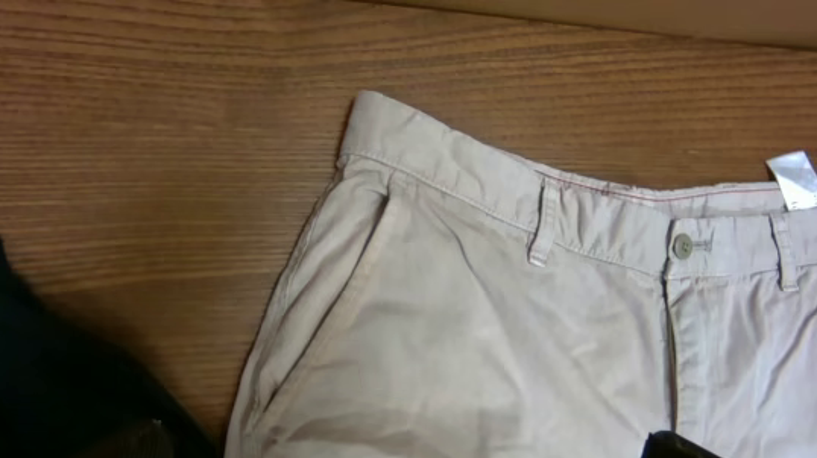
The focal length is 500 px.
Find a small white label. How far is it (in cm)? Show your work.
Position in the image: (804, 191)
Opposite edges: (786, 155), (809, 206)
Apparent span = √((809 - 786)² + (206 - 155)²) = 56 px
Actual span ≈ 4.2 cm
Distance = focal length × actual span / apparent span = 500 × 4.2 / 56 = 37.5 cm
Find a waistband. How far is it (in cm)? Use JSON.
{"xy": [617, 222], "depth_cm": 32.9}
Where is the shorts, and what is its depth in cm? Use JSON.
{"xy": [530, 313], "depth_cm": 31.0}
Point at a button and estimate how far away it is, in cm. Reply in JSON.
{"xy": [682, 241], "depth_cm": 33.9}
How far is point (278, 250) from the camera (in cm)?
28.0
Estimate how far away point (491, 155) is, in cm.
31.2
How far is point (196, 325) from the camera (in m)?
0.27
